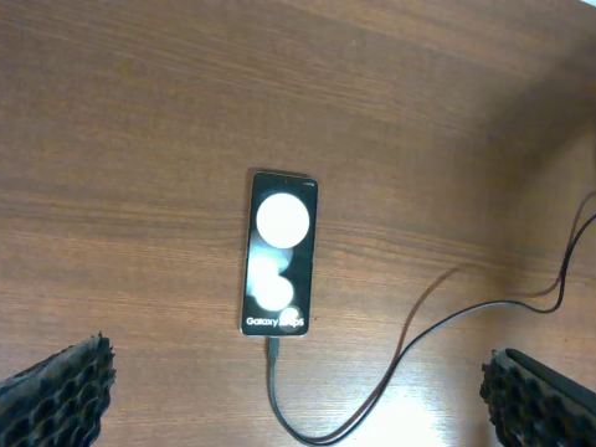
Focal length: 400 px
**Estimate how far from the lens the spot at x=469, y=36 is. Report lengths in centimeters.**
approx. 51.8 cm

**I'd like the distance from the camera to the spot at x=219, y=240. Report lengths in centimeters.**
approx. 40.5 cm

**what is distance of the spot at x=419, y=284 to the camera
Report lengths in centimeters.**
approx. 46.7 cm

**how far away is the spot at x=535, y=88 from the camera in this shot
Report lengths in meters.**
approx. 0.545 m

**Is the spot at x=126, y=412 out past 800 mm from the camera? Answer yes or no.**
no

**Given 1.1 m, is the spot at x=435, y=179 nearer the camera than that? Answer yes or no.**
yes

